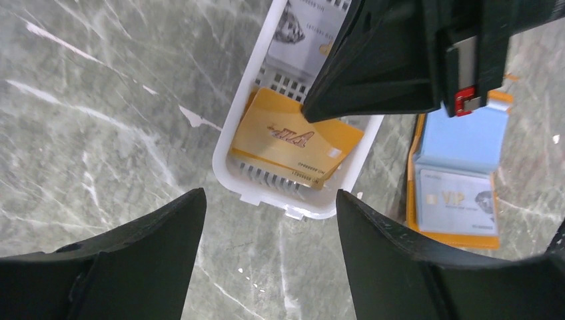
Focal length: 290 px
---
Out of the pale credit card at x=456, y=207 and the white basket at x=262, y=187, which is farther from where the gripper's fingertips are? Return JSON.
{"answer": "pale credit card"}
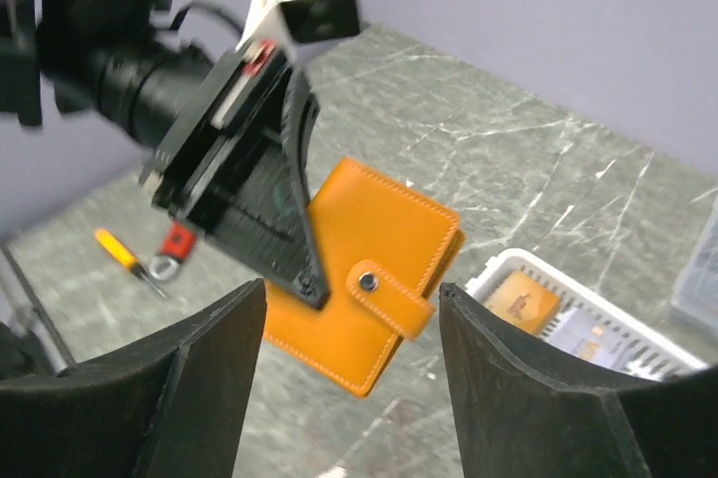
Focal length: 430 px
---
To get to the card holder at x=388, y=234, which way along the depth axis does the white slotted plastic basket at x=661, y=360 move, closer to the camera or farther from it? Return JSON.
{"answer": "closer"}
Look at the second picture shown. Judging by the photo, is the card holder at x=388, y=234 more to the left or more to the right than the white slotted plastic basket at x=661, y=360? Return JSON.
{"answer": "left"}
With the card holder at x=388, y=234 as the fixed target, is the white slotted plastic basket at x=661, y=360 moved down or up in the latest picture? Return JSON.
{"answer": "up"}
